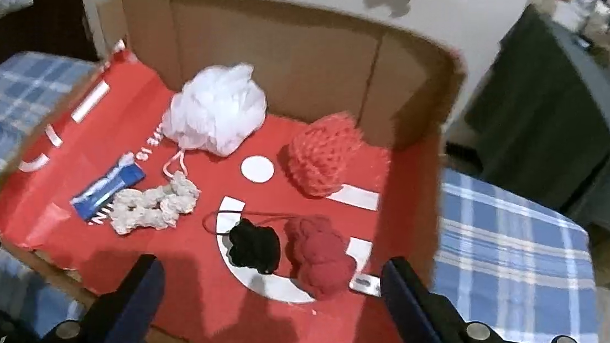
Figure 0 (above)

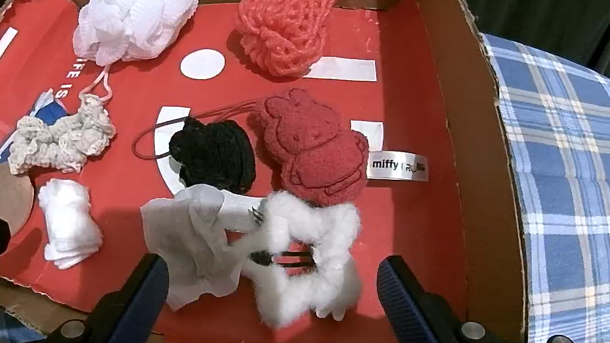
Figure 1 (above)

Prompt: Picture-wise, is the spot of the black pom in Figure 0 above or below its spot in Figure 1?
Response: Below

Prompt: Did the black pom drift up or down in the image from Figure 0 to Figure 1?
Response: Up

